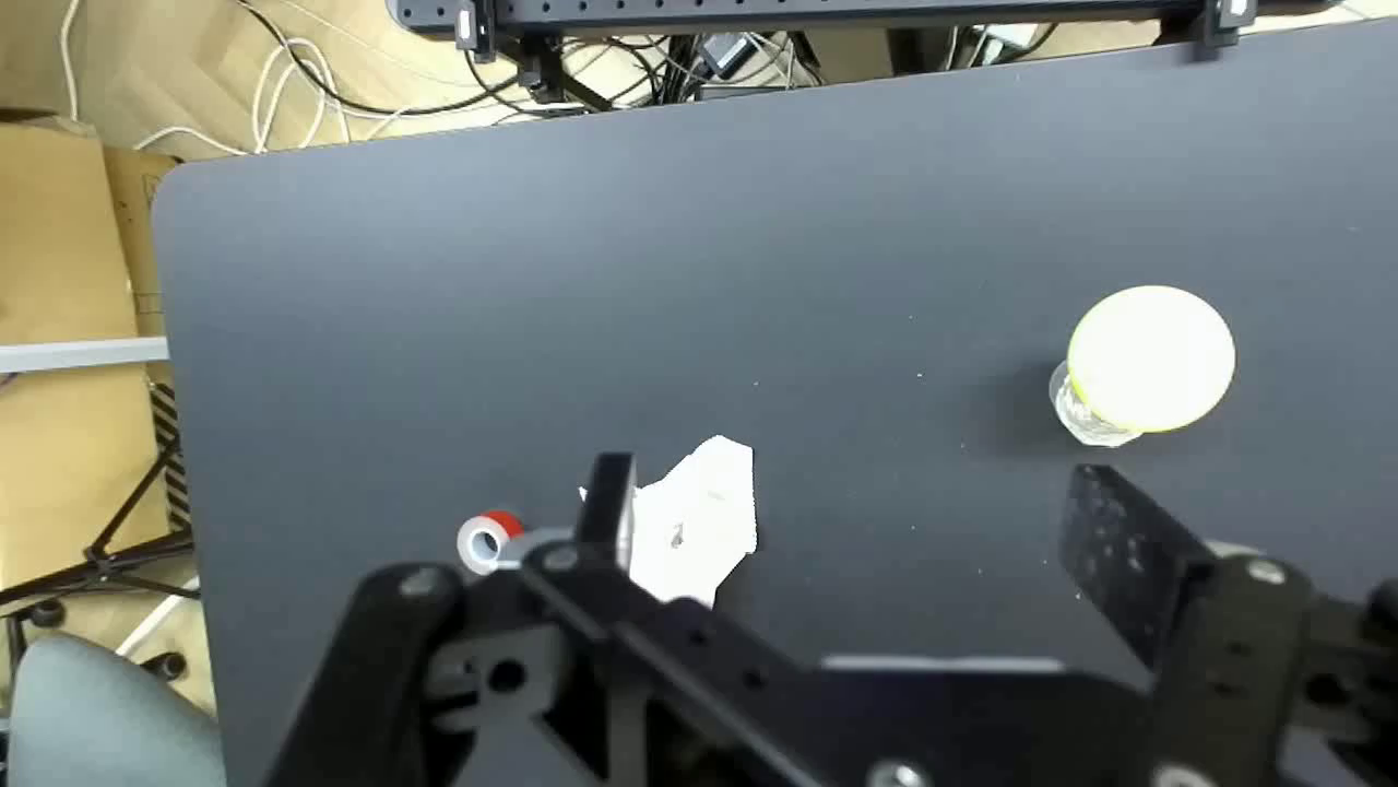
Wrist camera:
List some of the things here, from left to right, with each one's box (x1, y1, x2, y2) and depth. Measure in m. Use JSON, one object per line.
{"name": "cardboard box", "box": [0, 125, 168, 587], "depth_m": 1.463}
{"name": "black metal tripod", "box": [0, 384, 200, 625], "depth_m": 1.439}
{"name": "gray chair", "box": [7, 634, 225, 787], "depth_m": 1.443}
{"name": "cardboard box", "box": [104, 148, 178, 385], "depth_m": 1.657}
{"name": "white cable", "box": [250, 35, 352, 153], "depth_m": 1.714}
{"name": "red tape roll", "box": [457, 509, 523, 576], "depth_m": 0.682}
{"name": "white crumpled tissue", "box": [629, 435, 757, 608], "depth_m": 0.622}
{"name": "cup with yellow lid", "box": [1050, 285, 1236, 447], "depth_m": 0.397}

